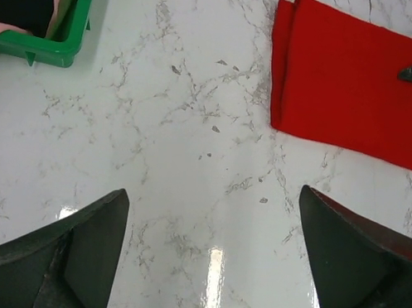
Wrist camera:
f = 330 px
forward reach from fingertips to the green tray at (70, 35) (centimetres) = 20.2
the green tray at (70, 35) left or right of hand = left
